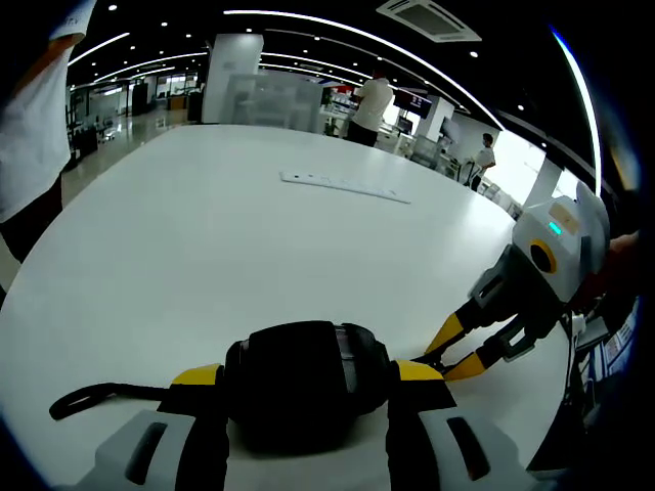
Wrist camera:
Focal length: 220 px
A string stretched from pixel 246,119 to pixel 369,230 would measure 36.0 inches.
Of pixel 369,230 and pixel 235,153, the camera is closer to pixel 369,230.
distance from pixel 154,219 to pixel 176,195 is roughly 2.5 inches
Relative to the camera, pixel 176,195 sits at a depth of 10.7 inches.
Measured from the camera, pixel 246,119 is 33.2 inches away.
For pixel 204,211 versus pixel 246,316, closer to the camera is pixel 246,316.
From the lens, pixel 154,219 is about 8.8 inches away.
